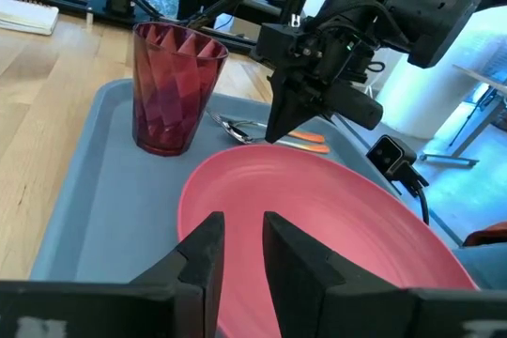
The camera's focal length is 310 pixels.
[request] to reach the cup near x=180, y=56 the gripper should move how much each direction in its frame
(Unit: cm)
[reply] Left by 4.0 cm / up by 6.0 cm / forward by 18.2 cm
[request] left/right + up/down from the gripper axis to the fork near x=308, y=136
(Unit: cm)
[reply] Right by 13.1 cm / down by 5.1 cm
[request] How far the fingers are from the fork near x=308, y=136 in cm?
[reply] Around 38.1 cm
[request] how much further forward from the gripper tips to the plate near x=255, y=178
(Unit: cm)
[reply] Around 21.3 cm
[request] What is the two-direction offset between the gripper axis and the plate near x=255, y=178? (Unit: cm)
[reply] Right by 3.4 cm / down by 6.5 cm
